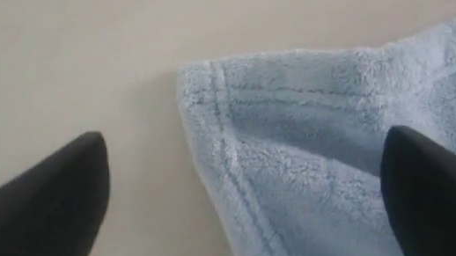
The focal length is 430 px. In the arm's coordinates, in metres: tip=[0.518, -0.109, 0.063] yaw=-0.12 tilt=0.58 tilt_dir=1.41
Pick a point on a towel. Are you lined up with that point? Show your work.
Towel: pixel (287, 128)
Where the gripper would land: (244, 173)
Offset right in the image ~ 0.020 m
Offset up in the image ~ 0.020 m
Image right, in the arm's axes = (cos(yaw), sin(yaw)) = (cos(-0.12), sin(-0.12)) = (0.993, -0.120)
Image up, in the arm's axes = (-sin(yaw), cos(yaw)) = (0.120, 0.993)
Move = offset right * image right + offset up * image up = 0.020 * (0.993, -0.120) + 0.020 * (0.120, 0.993) = (0.022, 0.017) m
Target = tip + move = (0.518, -0.109) + (0.022, 0.017) = (0.540, -0.092) m
Distance to move = sqrt(0.022**2 + 0.017**2) = 0.028 m
Lined up (within 0.02 m)? 0.028 >= 0.02, so no
